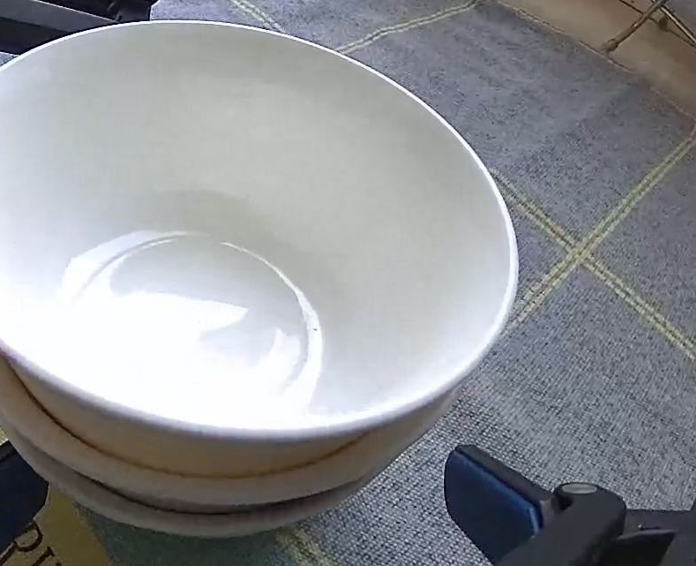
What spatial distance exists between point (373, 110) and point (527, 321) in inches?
4.45

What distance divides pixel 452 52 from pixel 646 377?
0.652 feet

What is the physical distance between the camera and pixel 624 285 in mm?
244

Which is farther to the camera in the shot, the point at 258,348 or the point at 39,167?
the point at 258,348

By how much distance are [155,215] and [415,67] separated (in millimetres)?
214

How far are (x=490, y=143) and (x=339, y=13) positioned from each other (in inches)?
4.79

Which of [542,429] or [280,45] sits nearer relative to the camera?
[280,45]

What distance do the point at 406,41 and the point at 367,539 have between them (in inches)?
10.04

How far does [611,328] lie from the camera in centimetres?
23.0

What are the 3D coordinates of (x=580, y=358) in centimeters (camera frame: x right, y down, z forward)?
(8.2, 2.5, 21.9)

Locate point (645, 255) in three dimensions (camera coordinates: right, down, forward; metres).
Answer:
(0.126, -0.012, 0.257)

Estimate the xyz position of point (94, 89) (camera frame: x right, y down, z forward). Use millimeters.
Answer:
(-52, -41, 127)

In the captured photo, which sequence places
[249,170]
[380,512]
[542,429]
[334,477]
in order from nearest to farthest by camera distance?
[334,477] → [249,170] → [380,512] → [542,429]

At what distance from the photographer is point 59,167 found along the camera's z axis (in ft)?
0.397

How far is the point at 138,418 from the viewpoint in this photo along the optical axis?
0.075 m

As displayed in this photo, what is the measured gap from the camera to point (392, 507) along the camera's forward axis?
0.579 ft

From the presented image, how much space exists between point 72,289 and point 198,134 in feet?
0.148

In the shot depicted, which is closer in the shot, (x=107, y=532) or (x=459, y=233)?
(x=459, y=233)

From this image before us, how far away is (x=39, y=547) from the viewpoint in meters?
0.152

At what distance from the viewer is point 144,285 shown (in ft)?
0.441

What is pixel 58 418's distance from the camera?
0.281ft

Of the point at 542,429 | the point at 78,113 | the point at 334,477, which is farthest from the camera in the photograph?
the point at 542,429

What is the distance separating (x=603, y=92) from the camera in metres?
0.331
